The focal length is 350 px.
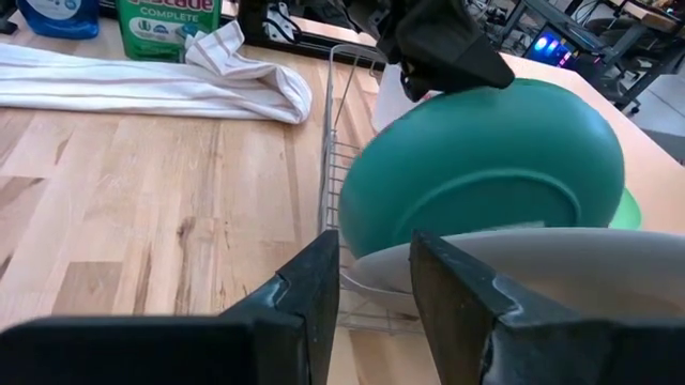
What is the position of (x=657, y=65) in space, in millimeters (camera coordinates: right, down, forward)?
(2904, -1198, 3157)

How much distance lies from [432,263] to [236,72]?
54.6cm

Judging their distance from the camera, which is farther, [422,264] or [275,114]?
[275,114]

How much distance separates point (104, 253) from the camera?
1.123 ft

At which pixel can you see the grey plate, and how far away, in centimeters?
(514,257), 18.2 centimeters

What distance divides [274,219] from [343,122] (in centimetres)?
26.5

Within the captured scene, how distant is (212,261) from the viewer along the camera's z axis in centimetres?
37.2

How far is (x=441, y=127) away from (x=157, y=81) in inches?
18.52

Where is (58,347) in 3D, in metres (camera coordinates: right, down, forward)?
(-0.028, 0.015, 0.034)

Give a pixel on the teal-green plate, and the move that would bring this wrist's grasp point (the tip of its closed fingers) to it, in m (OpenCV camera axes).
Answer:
(482,172), offset (0.087, -0.035, 0.132)

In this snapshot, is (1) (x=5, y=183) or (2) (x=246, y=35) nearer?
(1) (x=5, y=183)

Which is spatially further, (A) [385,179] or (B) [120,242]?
(B) [120,242]

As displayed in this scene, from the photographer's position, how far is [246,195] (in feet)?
1.47

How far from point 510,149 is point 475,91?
1.92 inches

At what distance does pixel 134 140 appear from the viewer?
454 millimetres

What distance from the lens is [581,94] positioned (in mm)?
1173

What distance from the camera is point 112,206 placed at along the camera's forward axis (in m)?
0.38

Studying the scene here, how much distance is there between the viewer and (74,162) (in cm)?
40.3

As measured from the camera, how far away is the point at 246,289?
0.36 metres
